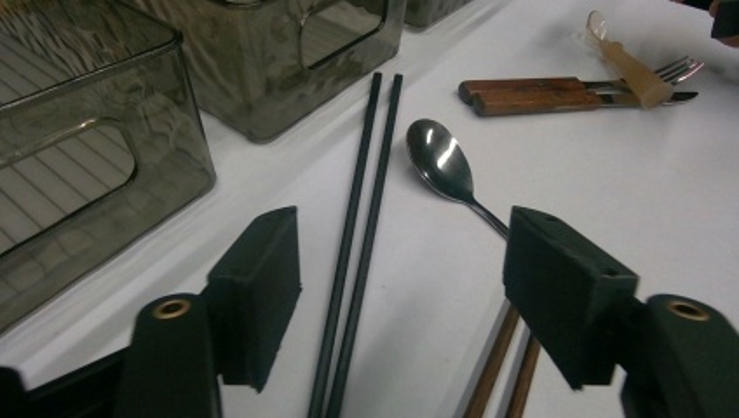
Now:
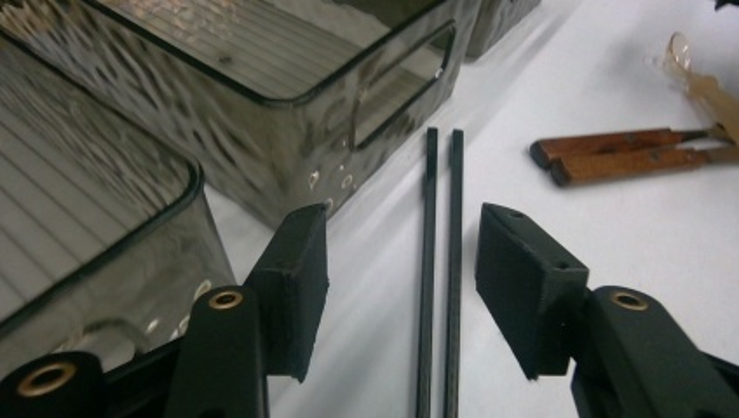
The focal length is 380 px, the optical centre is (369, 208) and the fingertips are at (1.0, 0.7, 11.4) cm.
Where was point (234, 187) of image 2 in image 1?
[213, 100]
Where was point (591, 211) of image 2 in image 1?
[504, 134]
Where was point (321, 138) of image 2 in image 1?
[273, 47]
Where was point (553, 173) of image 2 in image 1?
[475, 107]
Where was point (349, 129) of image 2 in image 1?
[297, 50]
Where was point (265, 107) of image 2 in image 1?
[227, 7]
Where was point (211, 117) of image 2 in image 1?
[192, 34]
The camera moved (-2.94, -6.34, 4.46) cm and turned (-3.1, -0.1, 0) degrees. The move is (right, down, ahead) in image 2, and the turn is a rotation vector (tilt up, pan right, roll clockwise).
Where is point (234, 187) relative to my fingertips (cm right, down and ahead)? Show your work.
Same point in image 1: (213, 100)
Lens distortion: small
With the camera's turn undone = (213, 100) rotated by (3.1, 0.1, 0) degrees = (211, 77)
Disparity in y = 77 - 187 = -110 px
Pixels from centre = 77 - 208 = -131 px
Depth = (focal length * move down - pixels from centre * move ahead) / disparity = (380 * (-6.34) - (-131) * 4.46) / (-110) = (-2409.2 - (-584.26)) / (-110) = -1824.94 / (-110) = 16.6 cm
Right of the camera = (x - centre x) * depth / focal length = (234 - 369) * 16.6 / 380 = -5.9 cm
Down from the camera = (y - centre y) * depth / focal length = (187 - 208) * 16.6 / 380 = -0.9 cm
Offset = (right, down, depth) - fingertips = (-5.9, -0.9, 16.6) - (1.0, 0.7, 11.4) = (-6.9, -1.6, 5.2) cm
Between the fingers? no
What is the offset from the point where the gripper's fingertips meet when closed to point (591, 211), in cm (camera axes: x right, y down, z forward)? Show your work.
Same point in image 1: (504, 134)
Lens distortion: small
With the camera's turn undone = (504, 134) rotated by (3.1, 0.1, 0) degrees = (506, 112)
Disparity in y = 112 - 211 = -99 px
Pixels from centre = 112 - 208 = -96 px
Depth = (focal length * move down - pixels from centre * move ahead) / disparity = (380 * (-6.34) - (-96) * 4.46) / (-99) = (-2409.2 - (-428.16)) / (-99) = -1981.04 / (-99) = 20.0 cm
Right of the camera = (x - centre x) * depth / focal length = (591 - 369) * 20.0 / 380 = 11.7 cm
Down from the camera = (y - centre y) * depth / focal length = (211 - 208) * 20.0 / 380 = 0.2 cm
Offset = (right, down, depth) - fingertips = (11.7, 0.2, 20.0) - (1.0, 0.7, 11.4) = (10.7, -0.5, 8.6) cm
Between the fingers? no
